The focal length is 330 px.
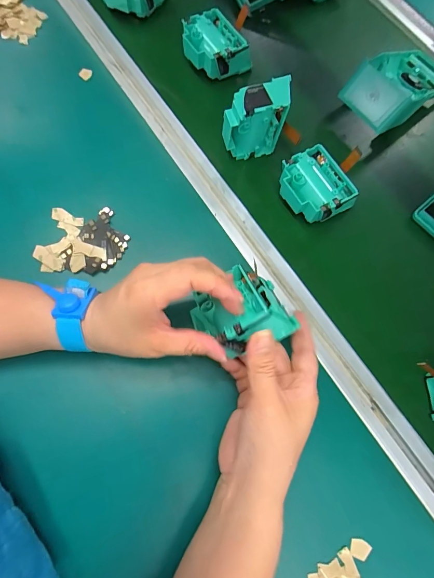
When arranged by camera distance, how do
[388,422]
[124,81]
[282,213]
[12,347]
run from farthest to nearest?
[124,81], [282,213], [388,422], [12,347]

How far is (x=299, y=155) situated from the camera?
36.4 centimetres

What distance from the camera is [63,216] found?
14.06 inches

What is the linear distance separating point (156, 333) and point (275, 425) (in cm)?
11.1

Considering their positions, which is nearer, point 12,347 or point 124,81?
point 12,347

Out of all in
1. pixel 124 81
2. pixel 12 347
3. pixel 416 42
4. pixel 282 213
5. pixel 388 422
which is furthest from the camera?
pixel 416 42

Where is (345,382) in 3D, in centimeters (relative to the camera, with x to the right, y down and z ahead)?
(12.7, 9.2, 32.4)

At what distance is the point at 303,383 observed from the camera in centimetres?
26.1

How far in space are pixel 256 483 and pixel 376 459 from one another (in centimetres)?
15.0

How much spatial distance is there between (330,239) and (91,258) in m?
0.272

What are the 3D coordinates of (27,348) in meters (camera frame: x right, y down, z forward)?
(-0.164, 0.052, 0.284)

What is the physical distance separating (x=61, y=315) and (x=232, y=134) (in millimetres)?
263

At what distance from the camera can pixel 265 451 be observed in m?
0.229

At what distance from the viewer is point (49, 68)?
43.0 centimetres

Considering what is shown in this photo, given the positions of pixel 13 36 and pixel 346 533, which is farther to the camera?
pixel 13 36

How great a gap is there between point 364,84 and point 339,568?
0.501 meters

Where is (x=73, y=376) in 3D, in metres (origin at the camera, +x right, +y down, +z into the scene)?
(-0.143, 0.088, 0.328)

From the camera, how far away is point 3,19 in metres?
0.436

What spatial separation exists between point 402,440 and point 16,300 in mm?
373

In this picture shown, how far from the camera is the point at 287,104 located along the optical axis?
34.4 cm

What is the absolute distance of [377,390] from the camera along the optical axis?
329 mm

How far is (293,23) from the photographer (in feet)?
1.636

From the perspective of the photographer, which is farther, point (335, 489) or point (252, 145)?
point (252, 145)
